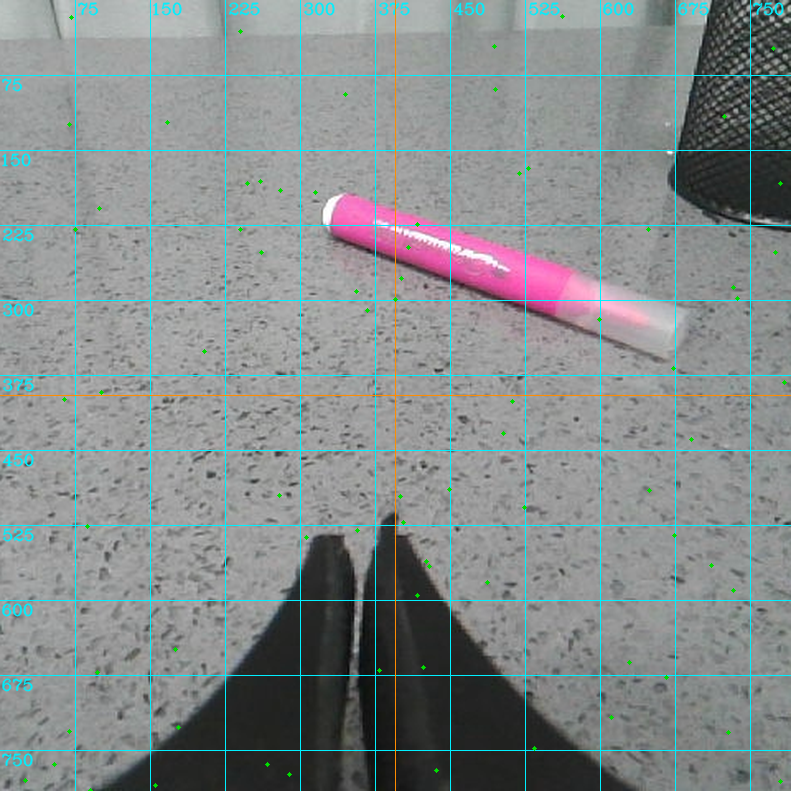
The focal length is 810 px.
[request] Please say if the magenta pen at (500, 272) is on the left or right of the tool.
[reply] right
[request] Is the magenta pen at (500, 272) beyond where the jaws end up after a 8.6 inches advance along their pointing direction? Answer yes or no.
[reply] no
